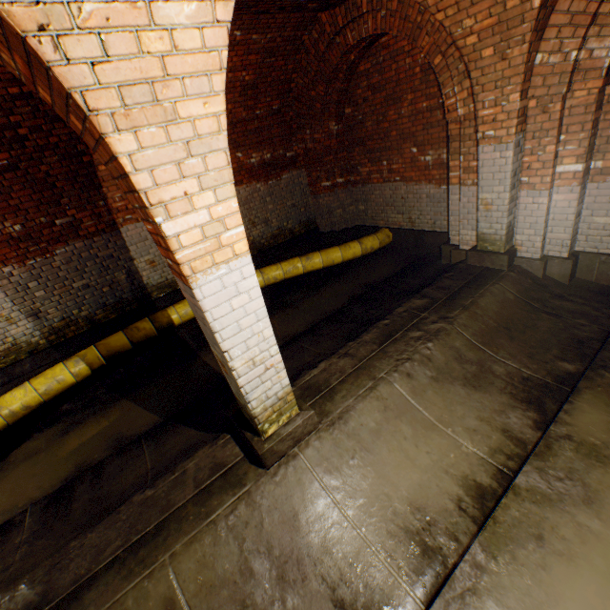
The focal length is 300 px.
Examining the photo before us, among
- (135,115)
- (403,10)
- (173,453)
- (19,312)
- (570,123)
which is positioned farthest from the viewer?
(19,312)

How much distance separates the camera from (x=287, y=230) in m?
8.16

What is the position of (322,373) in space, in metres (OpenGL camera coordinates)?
(0.21, -0.83, -3.70)

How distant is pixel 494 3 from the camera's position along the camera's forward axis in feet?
10.9

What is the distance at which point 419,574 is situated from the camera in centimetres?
217

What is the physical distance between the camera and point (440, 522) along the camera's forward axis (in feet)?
7.88

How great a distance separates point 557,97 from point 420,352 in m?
3.48

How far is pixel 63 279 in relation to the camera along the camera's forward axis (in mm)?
5598

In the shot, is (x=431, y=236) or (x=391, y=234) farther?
(x=391, y=234)

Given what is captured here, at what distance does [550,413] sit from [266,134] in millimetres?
7200

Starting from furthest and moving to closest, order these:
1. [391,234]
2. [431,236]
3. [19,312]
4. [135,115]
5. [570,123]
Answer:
[391,234]
[431,236]
[19,312]
[570,123]
[135,115]

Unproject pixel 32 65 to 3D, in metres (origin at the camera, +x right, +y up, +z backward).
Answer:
(-1.25, 1.10, -1.41)

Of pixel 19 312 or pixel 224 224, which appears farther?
pixel 19 312

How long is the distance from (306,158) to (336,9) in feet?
9.37

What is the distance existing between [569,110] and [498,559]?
4.89 m

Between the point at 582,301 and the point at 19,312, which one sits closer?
the point at 582,301

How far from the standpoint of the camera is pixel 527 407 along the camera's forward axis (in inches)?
121

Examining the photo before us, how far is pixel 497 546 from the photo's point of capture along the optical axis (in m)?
2.30

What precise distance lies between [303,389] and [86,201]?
518cm

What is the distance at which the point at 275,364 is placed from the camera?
2629mm

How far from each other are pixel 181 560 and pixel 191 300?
6.43 ft

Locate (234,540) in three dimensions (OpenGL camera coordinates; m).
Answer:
(-0.55, -1.86, -2.40)

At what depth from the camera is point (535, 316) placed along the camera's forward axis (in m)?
4.10
